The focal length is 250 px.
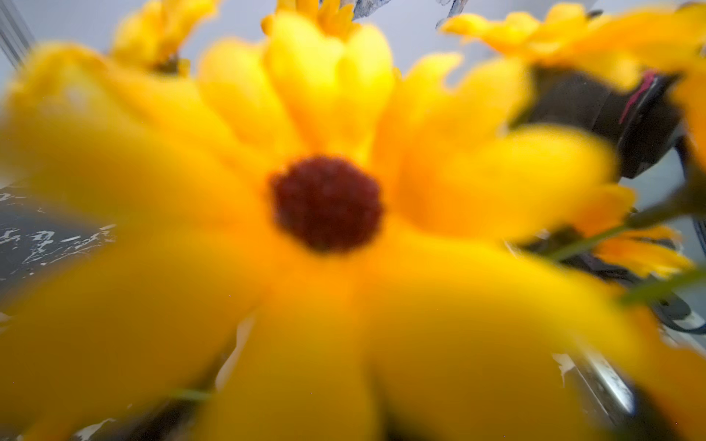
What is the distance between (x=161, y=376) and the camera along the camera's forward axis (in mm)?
66

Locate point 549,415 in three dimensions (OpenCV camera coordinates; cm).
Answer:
(5.0, 4.6, 6.1)

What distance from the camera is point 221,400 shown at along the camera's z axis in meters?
0.062

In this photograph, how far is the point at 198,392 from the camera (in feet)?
0.266

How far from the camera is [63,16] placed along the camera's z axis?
0.416 meters

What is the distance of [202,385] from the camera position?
0.261ft

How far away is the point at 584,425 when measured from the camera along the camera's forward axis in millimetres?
57

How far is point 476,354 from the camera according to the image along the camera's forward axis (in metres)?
0.061

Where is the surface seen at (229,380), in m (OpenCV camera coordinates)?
(-0.031, 0.041, 0.065)

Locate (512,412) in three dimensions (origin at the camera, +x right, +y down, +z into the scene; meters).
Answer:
(0.039, 0.043, 0.058)

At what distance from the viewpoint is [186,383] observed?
0.074 m

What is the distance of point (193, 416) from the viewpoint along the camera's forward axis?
0.264 feet
